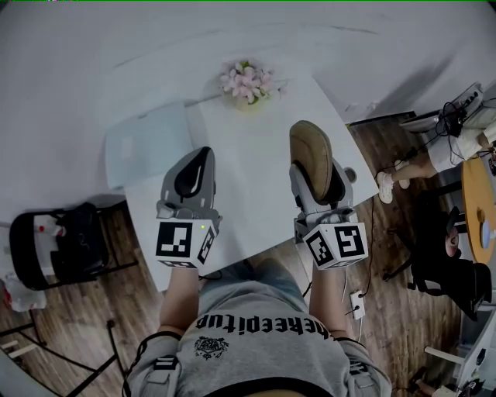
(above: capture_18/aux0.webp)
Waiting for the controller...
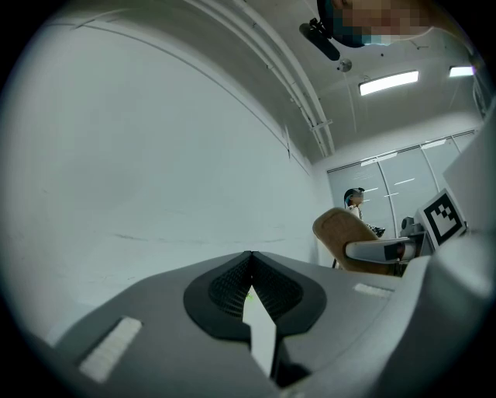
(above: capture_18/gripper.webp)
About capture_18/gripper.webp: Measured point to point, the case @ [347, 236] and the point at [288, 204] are 36.2in apart.
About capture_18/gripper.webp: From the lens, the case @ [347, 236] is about 6.2in away.
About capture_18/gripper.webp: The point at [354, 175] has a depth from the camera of 68.6in.
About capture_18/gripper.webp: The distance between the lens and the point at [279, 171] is 41.3in.
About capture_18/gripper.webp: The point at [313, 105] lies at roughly 50.6in from the camera.
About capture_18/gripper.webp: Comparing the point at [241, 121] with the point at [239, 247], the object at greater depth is the point at [241, 121].
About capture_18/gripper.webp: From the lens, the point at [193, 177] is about 17.9in away.
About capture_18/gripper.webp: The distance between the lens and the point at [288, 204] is 41.5in.
